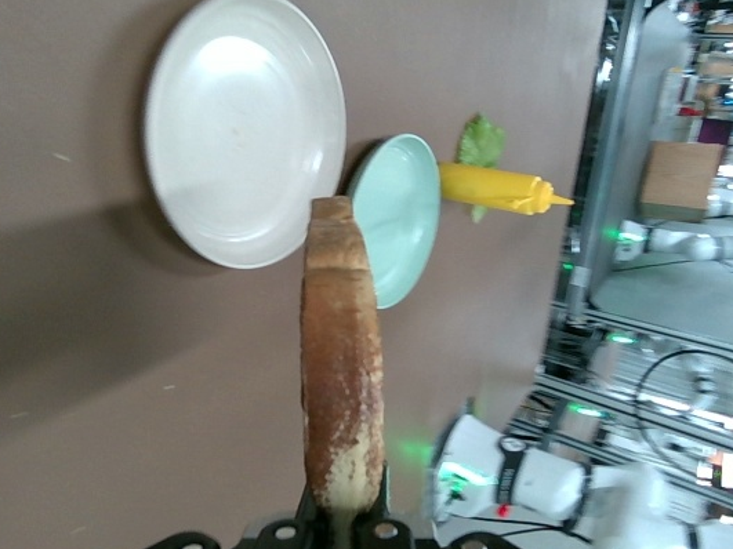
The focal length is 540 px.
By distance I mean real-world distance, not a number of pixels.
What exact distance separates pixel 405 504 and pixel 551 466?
30.4cm

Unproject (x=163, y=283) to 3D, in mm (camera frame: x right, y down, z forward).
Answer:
(-148, 7, 395)

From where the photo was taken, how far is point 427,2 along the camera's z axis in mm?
614

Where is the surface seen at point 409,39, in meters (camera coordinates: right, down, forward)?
(0.048, -0.263, 0.602)

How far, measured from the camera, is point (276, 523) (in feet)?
0.39

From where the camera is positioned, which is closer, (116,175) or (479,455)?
(116,175)

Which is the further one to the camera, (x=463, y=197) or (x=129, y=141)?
(x=463, y=197)

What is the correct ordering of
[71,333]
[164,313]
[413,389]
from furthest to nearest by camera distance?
[413,389] > [164,313] > [71,333]

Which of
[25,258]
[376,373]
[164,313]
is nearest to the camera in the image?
[376,373]

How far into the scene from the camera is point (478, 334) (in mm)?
1075

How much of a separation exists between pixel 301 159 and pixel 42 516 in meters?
0.33

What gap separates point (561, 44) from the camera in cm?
108.8

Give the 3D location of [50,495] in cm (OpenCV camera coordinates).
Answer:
(-21.0, 14.8, 35.5)

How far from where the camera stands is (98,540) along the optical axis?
15.57 inches

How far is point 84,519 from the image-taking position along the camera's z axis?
38.2 cm

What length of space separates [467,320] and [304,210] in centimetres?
57.4

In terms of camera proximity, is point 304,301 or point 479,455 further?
point 479,455

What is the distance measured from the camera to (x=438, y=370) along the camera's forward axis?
925 mm

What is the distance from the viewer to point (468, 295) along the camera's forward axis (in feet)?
3.18

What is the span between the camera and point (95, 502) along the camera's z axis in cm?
38.7

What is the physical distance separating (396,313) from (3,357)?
494 mm

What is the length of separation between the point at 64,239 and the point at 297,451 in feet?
1.20

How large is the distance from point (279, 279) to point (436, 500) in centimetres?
74.7
